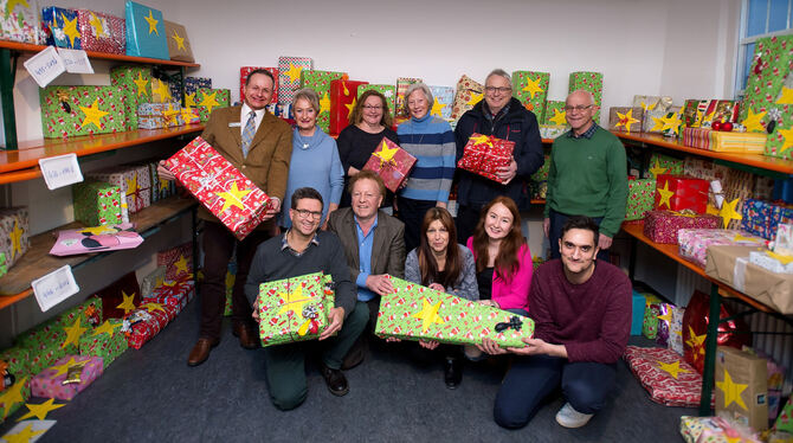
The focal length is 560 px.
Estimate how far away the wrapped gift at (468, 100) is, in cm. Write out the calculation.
Edge pixels: (464, 74), (457, 121)
Physical size ≈ 37.2 cm
Size in pixels = √((464 - 457)² + (121 - 74)²) = 48 px
Distance from the camera = focal length × physical size / size in pixels = 560 × 37.2 / 48 = 434.0 cm
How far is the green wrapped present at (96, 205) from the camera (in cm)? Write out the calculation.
Edge pixels: (72, 202), (121, 202)
Physical size ≈ 26.8 cm
Size in pixels = 121 - 72 = 49 px
Distance from the camera = focal length × physical size / size in pixels = 560 × 26.8 / 49 = 306.3 cm
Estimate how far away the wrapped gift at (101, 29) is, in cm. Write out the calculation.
Edge pixels: (79, 31), (125, 31)
Physical size ≈ 26.8 cm
Size in pixels = 125 - 79 = 46 px
Distance from the camera = focal length × physical size / size in pixels = 560 × 26.8 / 46 = 326.3 cm
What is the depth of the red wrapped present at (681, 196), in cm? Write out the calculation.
Edge pixels: (654, 194), (709, 194)
Physical size ≈ 33.8 cm
Size in pixels = 709 - 654 = 55 px
Distance from the camera = focal length × physical size / size in pixels = 560 × 33.8 / 55 = 344.1 cm
